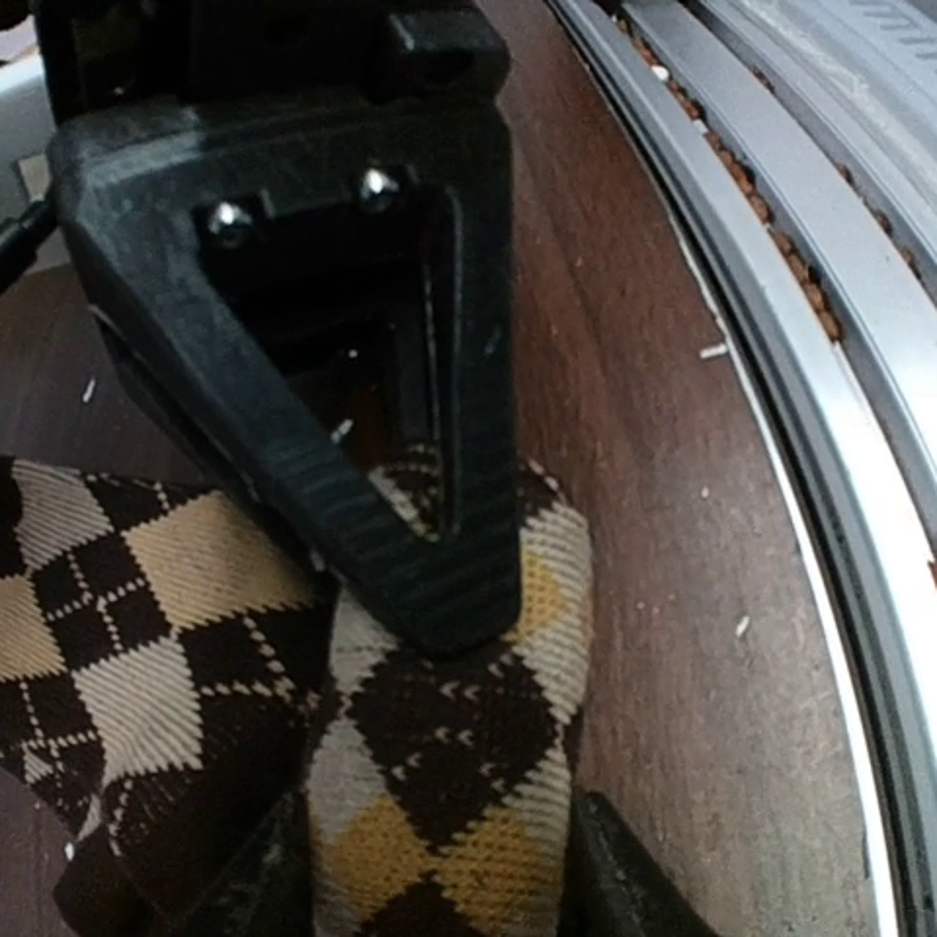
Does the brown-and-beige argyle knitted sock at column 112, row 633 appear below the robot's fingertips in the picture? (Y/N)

N.

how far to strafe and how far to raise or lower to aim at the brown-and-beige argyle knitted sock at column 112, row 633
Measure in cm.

7.4 centimeters left, 0.1 centimeters up.

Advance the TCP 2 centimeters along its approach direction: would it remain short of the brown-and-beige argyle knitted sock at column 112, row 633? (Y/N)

Y.

